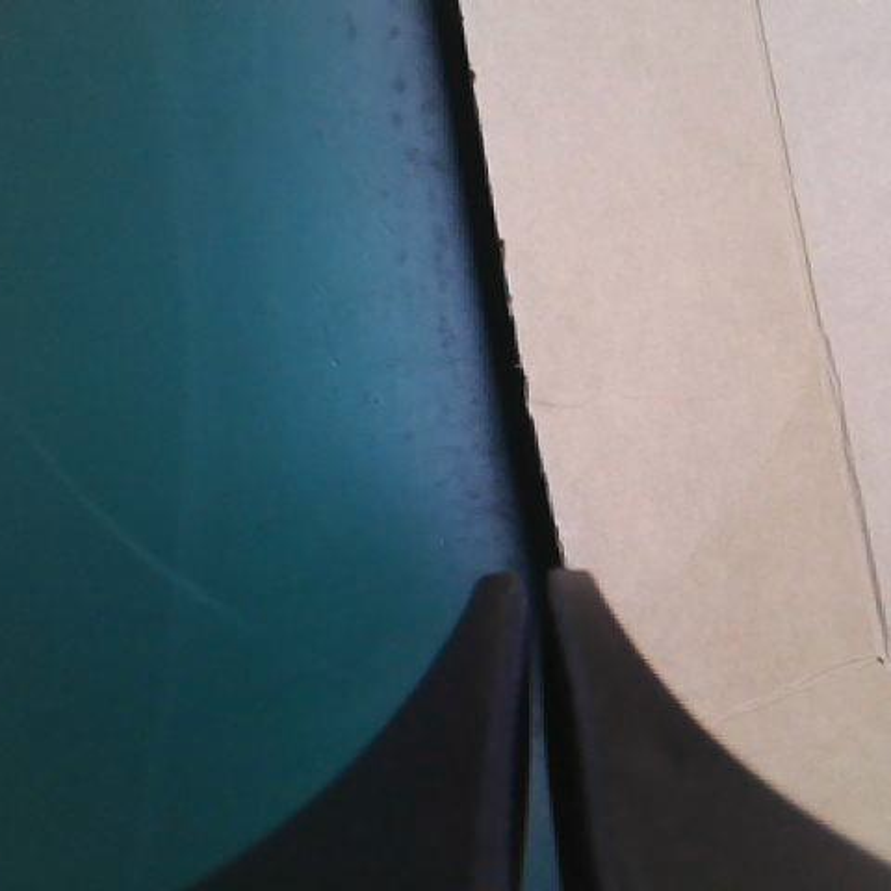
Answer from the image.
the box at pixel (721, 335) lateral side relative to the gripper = Right
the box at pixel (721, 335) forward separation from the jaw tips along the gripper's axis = 5.8 inches
